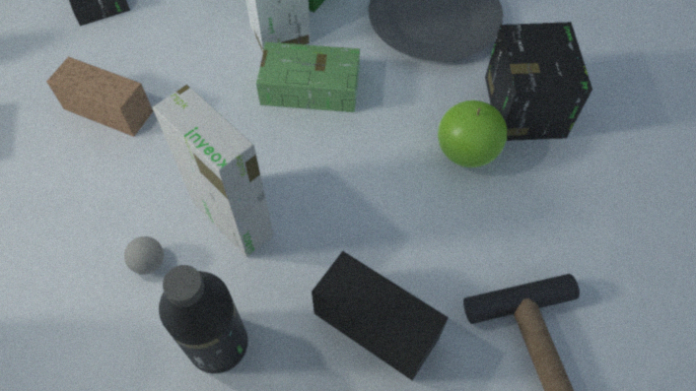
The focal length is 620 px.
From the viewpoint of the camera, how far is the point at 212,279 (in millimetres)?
516

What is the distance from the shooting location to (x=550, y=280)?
623mm

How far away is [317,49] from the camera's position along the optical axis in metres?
0.75

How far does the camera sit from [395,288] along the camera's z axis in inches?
22.66

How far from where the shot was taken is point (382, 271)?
65.2 cm

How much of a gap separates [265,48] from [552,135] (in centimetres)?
35.7

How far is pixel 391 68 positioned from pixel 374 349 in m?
0.37

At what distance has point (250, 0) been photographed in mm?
754

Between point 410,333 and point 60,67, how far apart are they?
0.51 metres

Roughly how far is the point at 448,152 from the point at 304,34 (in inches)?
10.10

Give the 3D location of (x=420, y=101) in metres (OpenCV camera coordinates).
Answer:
(0.089, -0.115, 0.767)

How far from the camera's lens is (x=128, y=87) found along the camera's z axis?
0.71 meters

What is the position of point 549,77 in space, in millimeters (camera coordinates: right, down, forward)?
(215, -126, 669)

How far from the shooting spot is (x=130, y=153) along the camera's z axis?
2.383 ft

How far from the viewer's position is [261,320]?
2.048 ft

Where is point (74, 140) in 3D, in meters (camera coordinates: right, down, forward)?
(-0.330, -0.066, 0.735)
